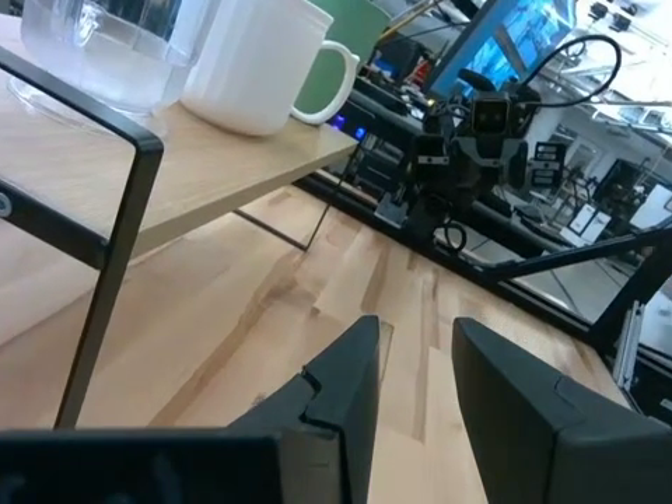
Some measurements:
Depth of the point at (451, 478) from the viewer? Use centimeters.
29.2
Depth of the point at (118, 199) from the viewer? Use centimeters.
16.2
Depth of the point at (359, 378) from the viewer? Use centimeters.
7.2
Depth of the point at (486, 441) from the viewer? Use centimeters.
8.1
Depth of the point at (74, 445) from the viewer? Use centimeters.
3.7
